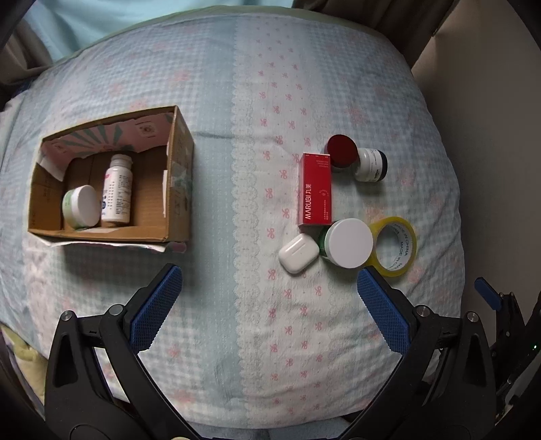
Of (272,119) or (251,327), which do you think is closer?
(251,327)

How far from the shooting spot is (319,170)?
0.303 m

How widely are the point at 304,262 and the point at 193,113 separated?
12.62 inches

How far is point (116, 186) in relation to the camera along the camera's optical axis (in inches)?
10.28

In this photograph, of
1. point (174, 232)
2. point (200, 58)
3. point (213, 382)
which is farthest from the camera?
point (200, 58)

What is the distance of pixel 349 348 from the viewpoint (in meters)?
0.280

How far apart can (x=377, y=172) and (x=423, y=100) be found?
1.270ft

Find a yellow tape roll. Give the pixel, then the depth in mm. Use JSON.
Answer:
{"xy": [397, 245], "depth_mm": 326}

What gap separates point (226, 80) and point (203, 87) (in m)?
0.048

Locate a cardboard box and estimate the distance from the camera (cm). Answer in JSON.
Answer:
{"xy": [179, 176], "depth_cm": 25.0}

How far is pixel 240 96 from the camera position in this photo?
0.354 meters

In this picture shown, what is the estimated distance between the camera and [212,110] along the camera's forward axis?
0.344 metres

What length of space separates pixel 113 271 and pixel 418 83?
3.554 feet

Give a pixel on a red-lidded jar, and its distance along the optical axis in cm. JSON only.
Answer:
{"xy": [342, 150], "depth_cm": 31.5}

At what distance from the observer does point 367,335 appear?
28.6 centimetres

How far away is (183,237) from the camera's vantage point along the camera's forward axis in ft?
0.863

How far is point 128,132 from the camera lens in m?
0.253

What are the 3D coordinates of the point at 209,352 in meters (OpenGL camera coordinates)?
(-0.099, -0.231, -0.266)

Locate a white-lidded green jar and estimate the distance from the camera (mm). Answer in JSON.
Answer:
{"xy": [348, 242], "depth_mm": 272}

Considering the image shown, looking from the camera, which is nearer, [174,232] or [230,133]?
[174,232]

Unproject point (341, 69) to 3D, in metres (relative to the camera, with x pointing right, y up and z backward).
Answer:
(0.167, 0.329, -0.395)

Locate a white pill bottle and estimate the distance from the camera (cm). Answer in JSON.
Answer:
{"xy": [116, 189], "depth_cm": 26.1}

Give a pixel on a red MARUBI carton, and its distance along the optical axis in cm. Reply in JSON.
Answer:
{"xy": [315, 189], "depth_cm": 29.7}
